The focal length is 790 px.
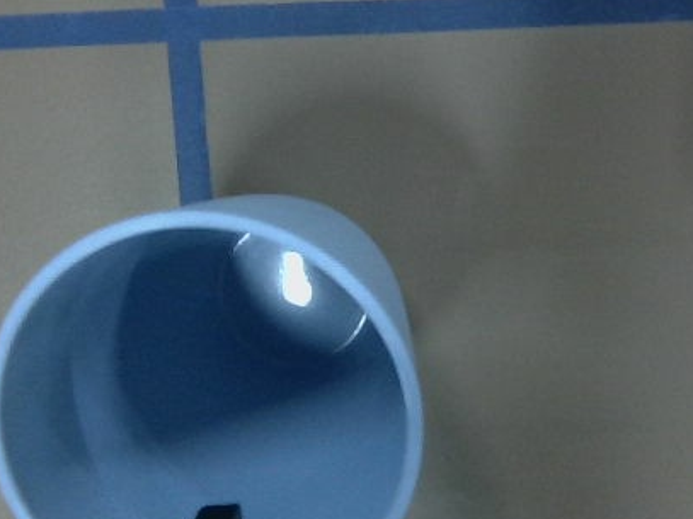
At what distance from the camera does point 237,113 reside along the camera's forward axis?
9.32 inches

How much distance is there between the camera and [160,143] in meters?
0.241

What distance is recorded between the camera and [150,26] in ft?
0.770

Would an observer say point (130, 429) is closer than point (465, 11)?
Yes

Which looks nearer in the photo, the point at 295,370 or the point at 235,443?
the point at 235,443

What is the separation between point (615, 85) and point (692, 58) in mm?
23

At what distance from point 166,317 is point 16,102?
3.27 inches

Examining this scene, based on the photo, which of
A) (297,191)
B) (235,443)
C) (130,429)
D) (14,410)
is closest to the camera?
(14,410)

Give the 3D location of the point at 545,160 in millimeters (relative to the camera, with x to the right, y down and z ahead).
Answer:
(59, -29, 229)

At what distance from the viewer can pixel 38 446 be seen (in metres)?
0.158

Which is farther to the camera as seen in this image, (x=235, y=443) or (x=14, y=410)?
(x=235, y=443)

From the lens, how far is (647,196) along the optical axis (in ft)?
0.748

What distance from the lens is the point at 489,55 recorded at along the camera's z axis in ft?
0.741

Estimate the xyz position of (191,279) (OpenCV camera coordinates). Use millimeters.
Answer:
(-44, 6, 233)

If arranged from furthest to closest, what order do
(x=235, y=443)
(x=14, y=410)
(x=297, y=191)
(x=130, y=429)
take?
(x=297, y=191) → (x=235, y=443) → (x=130, y=429) → (x=14, y=410)

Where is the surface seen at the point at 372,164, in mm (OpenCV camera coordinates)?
(8, -28, 235)

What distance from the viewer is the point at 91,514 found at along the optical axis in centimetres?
16.5

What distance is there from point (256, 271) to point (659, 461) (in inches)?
5.46

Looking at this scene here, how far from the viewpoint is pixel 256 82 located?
0.769 ft

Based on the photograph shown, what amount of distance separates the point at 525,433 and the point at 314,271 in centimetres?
8.3

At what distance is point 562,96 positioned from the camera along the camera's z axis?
0.225 meters

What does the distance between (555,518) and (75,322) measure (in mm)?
161

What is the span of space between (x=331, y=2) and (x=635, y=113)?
0.095 m
